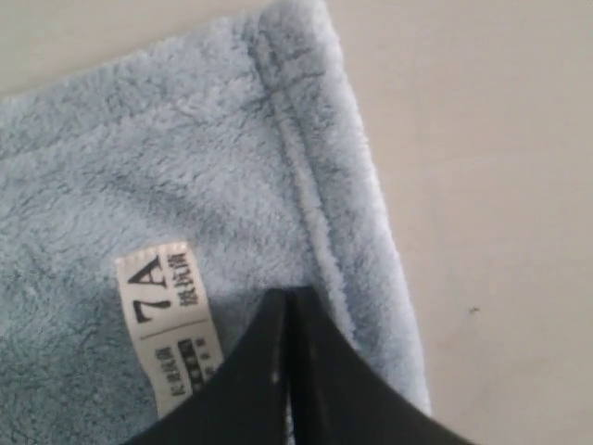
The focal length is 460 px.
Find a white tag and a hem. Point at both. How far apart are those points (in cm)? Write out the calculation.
White tag: pixel (171, 324), depth ≈ 11.3 cm
Hem: pixel (316, 220), depth ≈ 11.1 cm
Gap in the image plane ≈ 4.4 cm
Depth gap = 11.3 - 11.1 = 0.2 cm
Total distance = √(gap in the image plane² + depth gap²) = √(4.4² + 0.2²) = 4.4 cm
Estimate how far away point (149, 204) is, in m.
0.112
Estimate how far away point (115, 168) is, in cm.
11.2
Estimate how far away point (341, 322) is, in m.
0.113
